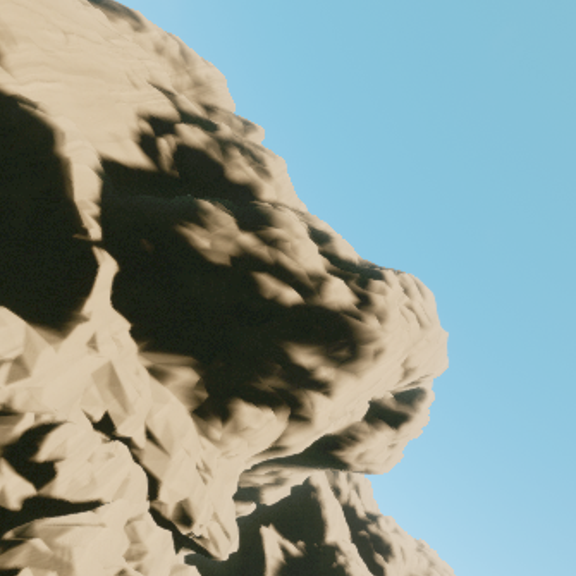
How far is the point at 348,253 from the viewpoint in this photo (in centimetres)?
2827

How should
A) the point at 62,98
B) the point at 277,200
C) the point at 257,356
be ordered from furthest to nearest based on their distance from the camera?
the point at 277,200, the point at 62,98, the point at 257,356

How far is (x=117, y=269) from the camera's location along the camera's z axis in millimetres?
21039

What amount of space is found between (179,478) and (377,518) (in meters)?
38.5

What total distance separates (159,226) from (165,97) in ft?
47.1

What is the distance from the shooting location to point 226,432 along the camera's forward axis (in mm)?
22086

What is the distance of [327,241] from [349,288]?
2958 mm

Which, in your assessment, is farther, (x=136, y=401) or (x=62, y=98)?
(x=62, y=98)

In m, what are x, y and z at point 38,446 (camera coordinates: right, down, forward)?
(-6.65, 4.26, 14.99)

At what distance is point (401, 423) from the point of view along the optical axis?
108 feet

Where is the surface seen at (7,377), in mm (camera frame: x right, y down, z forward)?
(-7725, 2499, 15598)

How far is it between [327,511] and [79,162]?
115 ft

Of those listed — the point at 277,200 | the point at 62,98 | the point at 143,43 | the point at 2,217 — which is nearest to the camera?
the point at 2,217

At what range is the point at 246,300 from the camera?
23.6 m

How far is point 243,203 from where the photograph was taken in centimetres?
2949

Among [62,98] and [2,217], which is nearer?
[2,217]

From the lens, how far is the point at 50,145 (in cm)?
2182

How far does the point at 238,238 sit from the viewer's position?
24.1 meters

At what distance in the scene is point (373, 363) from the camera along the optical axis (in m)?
25.3

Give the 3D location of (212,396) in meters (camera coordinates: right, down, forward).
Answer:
(-3.01, 4.40, 22.27)

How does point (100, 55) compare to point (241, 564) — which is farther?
point (241, 564)

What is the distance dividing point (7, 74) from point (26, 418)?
52.5 feet

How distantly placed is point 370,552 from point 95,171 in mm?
40071
